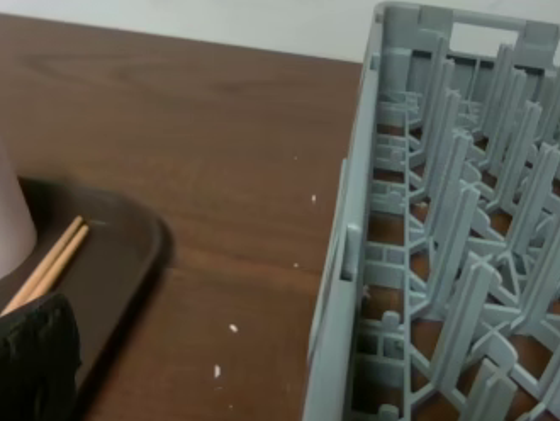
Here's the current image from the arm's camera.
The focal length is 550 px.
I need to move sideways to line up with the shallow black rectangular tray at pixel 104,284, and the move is 12.7 cm to the left.
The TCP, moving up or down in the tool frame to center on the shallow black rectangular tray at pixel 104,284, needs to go 13.1 cm down.
